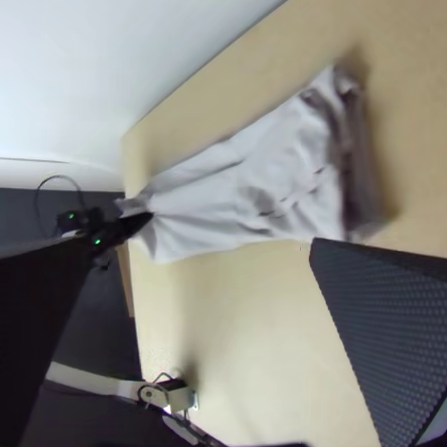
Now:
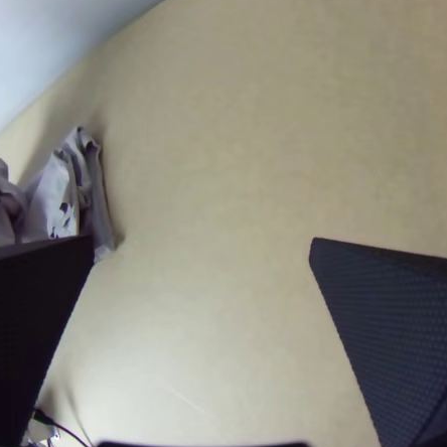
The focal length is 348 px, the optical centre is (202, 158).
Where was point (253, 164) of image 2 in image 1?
[429, 157]
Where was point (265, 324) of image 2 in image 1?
hidden
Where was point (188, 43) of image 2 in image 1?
[352, 24]
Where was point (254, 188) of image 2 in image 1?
[430, 182]
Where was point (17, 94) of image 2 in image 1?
[165, 74]
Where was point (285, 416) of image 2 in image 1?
hidden
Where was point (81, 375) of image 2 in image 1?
[233, 351]
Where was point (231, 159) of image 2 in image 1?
[407, 150]
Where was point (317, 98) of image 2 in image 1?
out of view
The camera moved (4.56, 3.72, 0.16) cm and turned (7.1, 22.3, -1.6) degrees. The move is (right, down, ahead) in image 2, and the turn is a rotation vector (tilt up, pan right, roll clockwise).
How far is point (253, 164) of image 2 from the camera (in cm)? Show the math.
In image 1: (429, 157)
Lens distortion: too large to triangulate
Depth by eye ≈ 34.4 cm
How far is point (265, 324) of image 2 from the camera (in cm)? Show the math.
In image 1: hidden, so can't triangulate
Depth by eye ≈ 30.6 cm
